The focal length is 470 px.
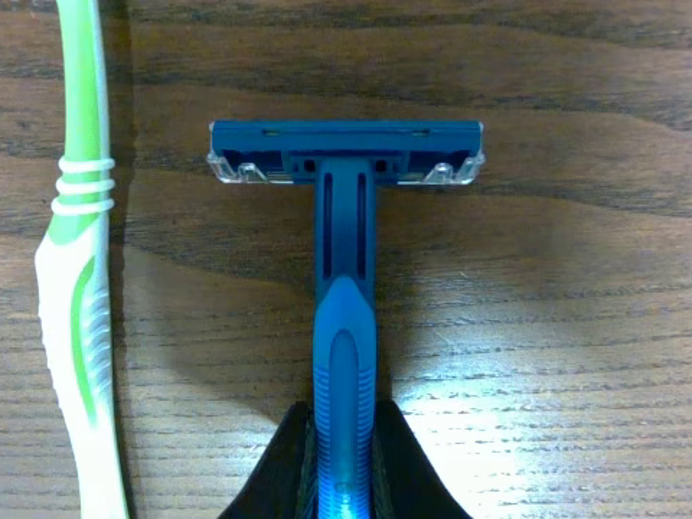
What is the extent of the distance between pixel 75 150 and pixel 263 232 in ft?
0.11

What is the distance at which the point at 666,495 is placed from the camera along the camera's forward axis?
102mm

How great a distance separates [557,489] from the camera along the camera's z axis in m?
0.10

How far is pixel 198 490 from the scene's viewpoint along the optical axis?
0.10 meters

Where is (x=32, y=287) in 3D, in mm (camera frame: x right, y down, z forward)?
(-61, 5, 89)

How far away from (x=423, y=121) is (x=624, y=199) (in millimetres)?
40

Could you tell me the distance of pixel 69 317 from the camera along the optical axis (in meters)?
0.08

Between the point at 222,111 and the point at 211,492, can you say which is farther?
the point at 211,492

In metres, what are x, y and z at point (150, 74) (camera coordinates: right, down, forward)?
(-0.033, -0.031, 0.077)

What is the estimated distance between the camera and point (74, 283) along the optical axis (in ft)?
0.25

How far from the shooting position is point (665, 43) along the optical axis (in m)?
0.08

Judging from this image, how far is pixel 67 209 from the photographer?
7.5cm

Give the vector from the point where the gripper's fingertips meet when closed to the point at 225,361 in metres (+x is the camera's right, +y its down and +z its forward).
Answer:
(-0.021, -0.014, -0.002)

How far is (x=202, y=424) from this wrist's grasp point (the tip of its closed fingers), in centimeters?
2.7

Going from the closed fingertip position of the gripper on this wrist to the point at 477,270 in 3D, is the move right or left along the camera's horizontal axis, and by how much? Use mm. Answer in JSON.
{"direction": "right", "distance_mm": 28}

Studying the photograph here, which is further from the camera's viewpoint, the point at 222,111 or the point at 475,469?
the point at 475,469

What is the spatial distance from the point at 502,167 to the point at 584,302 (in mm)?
31

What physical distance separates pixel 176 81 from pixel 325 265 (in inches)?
1.59

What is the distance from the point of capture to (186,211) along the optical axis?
0.08 metres

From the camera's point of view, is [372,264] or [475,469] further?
[475,469]

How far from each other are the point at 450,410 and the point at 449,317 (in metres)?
0.02

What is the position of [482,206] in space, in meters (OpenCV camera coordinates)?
(0.024, -0.009, 0.084)

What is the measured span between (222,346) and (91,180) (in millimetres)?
39

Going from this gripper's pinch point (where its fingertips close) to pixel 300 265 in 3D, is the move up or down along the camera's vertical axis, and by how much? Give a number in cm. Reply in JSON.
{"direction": "up", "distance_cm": 3.3}

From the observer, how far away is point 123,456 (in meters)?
0.10
